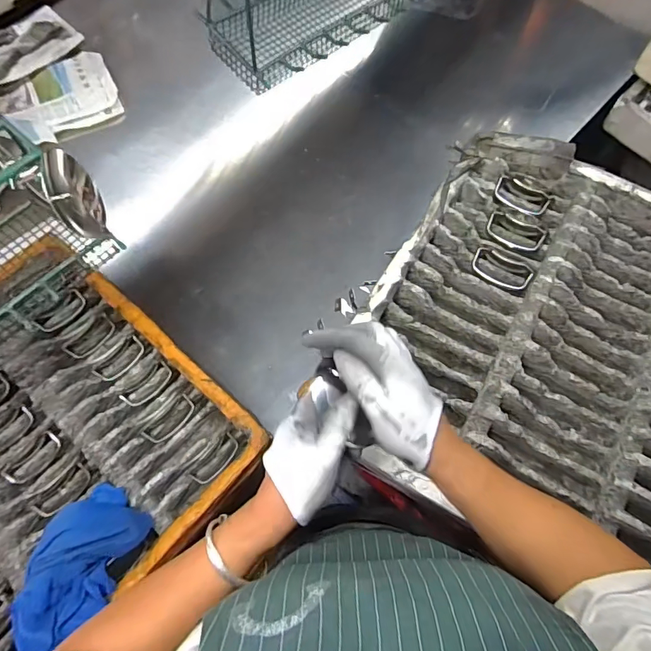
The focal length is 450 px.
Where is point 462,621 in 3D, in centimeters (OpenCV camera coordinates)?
(8.2, 17.4, 25.5)

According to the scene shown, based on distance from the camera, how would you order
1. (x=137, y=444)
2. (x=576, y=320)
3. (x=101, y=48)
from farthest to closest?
(x=101, y=48) > (x=137, y=444) > (x=576, y=320)

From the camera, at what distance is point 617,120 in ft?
3.124

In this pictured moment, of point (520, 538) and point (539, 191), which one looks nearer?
point (520, 538)

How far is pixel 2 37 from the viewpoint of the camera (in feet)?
3.645

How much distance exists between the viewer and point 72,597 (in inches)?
24.26

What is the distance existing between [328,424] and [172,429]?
1.516 feet

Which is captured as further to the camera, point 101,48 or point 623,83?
point 101,48

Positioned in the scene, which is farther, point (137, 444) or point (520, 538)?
point (137, 444)

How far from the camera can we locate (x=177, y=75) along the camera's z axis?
4.580ft

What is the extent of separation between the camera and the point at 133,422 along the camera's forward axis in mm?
746

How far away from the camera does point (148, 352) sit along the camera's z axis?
0.785m

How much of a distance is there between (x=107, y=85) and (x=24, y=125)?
0.652 ft

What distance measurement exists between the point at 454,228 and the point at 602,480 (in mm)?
377

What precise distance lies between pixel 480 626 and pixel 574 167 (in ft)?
2.125

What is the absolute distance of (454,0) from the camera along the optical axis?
110.0 centimetres

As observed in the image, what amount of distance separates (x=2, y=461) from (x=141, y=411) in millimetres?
194

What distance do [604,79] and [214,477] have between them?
122.2 cm

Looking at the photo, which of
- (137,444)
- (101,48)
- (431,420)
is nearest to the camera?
(431,420)

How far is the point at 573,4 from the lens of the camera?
1.077 meters

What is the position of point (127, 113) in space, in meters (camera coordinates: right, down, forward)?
(-0.426, -0.465, 1.051)

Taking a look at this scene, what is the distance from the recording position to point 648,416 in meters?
0.488

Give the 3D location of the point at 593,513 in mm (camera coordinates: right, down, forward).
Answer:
(296, 206, 460)
